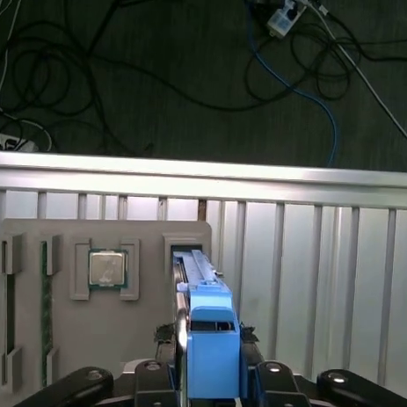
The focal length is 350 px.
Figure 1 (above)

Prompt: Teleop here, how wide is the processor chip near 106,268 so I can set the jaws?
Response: About 3.7 centimetres

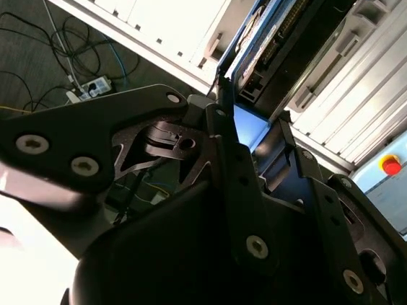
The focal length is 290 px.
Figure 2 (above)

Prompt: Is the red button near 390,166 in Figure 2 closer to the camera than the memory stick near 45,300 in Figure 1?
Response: No

